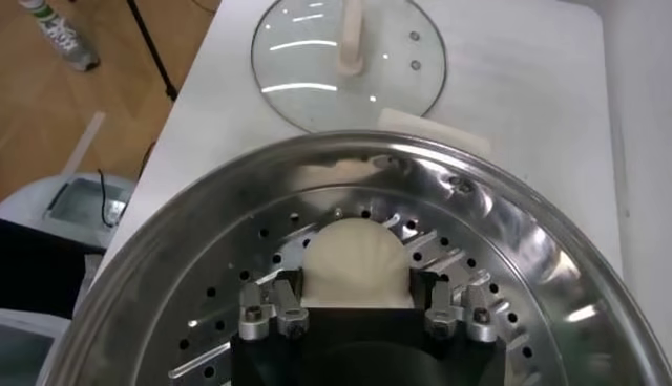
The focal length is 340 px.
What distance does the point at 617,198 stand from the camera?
0.445 meters

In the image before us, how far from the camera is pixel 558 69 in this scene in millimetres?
514

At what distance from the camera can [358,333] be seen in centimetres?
14.7

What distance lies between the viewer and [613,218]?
434 mm

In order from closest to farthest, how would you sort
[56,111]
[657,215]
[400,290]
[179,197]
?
[179,197]
[400,290]
[657,215]
[56,111]

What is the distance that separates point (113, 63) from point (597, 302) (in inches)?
67.02

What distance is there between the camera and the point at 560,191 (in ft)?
1.452

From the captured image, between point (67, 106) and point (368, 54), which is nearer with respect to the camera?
point (368, 54)

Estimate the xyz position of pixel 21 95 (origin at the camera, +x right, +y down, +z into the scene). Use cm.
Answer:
(-121.6, -37.6, 130.4)

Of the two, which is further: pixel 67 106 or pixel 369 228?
pixel 67 106

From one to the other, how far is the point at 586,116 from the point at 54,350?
1142 millimetres

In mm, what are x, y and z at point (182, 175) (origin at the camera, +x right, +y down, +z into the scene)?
(-194, -23, 421)

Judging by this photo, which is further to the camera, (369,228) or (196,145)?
(196,145)

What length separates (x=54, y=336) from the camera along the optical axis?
783 millimetres

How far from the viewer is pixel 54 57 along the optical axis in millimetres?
1374

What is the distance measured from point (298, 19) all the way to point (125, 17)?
1383 mm

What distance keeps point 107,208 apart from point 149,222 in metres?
0.949

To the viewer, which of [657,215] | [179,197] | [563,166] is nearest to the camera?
[179,197]

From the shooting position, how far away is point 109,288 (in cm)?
17.3

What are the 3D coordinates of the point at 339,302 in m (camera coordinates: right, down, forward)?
(0.000, 0.074, 0.236)

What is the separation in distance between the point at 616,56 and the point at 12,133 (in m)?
1.772

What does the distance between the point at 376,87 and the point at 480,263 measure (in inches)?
11.89

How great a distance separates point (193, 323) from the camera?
0.754 ft
